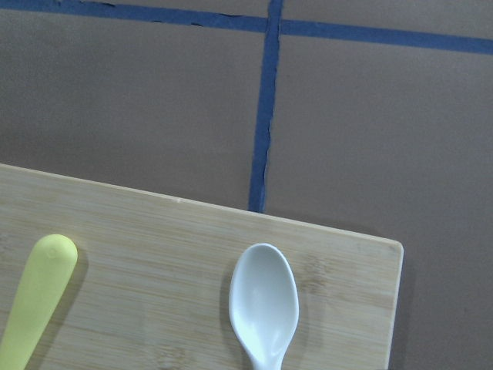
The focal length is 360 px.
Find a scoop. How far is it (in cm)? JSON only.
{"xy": [264, 306], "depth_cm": 17.4}
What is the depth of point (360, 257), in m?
0.183
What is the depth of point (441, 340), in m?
0.193
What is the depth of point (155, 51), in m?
0.215
